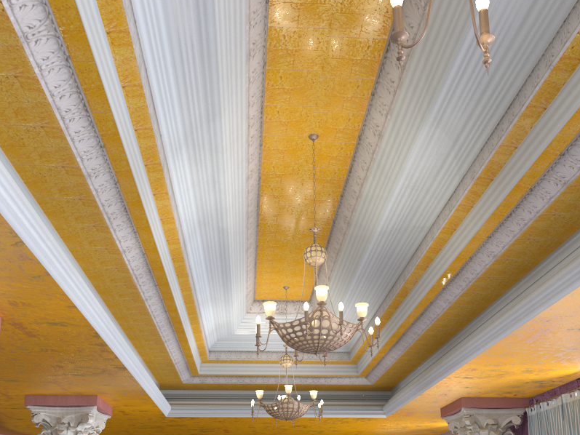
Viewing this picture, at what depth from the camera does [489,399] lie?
9.15 meters

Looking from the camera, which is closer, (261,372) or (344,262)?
(344,262)

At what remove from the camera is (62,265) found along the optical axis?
4.65m

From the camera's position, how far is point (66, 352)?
6560mm

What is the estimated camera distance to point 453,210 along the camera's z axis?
5.68 m

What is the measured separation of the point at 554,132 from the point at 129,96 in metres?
2.71

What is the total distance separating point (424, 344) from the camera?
333 inches

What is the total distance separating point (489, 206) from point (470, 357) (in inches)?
95.6

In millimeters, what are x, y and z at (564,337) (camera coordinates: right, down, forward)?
(2762, 1188, 6222)

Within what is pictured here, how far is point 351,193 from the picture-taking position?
22.5 ft

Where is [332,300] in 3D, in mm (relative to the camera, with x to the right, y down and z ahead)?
(622, 1190, 9168)

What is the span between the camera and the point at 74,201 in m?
4.79

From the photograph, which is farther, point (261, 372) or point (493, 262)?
point (261, 372)

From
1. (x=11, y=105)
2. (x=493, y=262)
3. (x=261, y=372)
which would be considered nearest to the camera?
(x=11, y=105)

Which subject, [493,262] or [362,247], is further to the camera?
[362,247]

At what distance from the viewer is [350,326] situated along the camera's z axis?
515 cm

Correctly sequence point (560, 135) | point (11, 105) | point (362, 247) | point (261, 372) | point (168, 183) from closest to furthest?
point (11, 105) < point (560, 135) < point (168, 183) < point (362, 247) < point (261, 372)

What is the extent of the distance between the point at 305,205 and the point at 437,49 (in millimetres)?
2989

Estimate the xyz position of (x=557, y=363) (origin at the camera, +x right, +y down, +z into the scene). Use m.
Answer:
(3.15, 1.68, 7.21)

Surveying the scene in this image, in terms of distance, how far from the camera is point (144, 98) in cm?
427

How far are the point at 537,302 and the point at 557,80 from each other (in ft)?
6.78

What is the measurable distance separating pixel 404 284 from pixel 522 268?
1.55 m

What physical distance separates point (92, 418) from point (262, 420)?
355 centimetres
